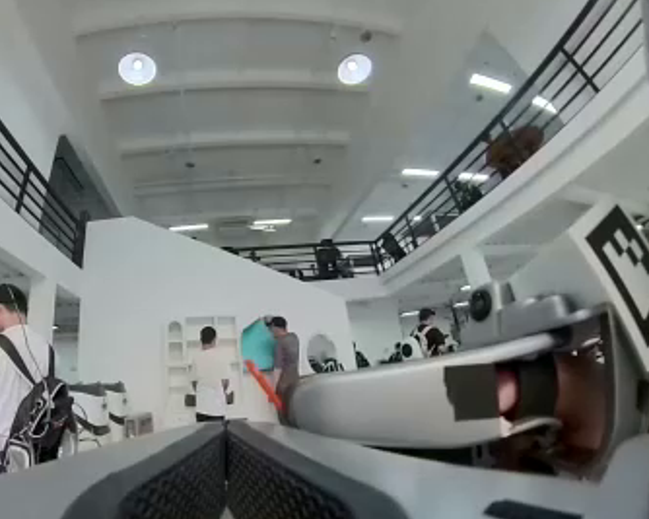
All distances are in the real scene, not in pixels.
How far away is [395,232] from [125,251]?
5.592 meters

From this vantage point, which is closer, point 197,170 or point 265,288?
point 265,288

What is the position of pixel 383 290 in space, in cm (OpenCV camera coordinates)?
(128.6, 65.7, 654.6)

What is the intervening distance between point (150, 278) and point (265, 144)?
403.4 cm

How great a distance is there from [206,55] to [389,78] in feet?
11.205

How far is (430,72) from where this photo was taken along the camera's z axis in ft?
17.818

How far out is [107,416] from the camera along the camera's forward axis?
204.6cm

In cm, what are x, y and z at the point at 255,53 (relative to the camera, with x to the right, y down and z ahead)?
(-93.7, -351.5, 440.8)

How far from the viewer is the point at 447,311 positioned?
757.4 centimetres

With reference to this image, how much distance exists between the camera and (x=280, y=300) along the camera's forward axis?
4.128 m

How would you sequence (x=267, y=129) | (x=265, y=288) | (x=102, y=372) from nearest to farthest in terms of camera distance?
(x=102, y=372) < (x=265, y=288) < (x=267, y=129)

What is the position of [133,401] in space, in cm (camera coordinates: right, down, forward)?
(-226.2, 177.5, 280.3)

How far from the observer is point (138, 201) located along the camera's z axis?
20.756 feet

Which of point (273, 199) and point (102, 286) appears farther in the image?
point (273, 199)

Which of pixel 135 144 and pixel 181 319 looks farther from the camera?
pixel 135 144

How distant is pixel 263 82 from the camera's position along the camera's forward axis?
192.52 inches

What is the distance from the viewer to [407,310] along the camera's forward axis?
7.802 meters

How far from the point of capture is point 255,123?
569.6 cm

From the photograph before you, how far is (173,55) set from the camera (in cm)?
387.5

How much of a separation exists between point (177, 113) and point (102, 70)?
5.259ft

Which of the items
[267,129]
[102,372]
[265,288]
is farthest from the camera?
[267,129]

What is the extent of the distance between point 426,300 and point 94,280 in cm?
732.8

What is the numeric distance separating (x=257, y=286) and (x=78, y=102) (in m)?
4.143
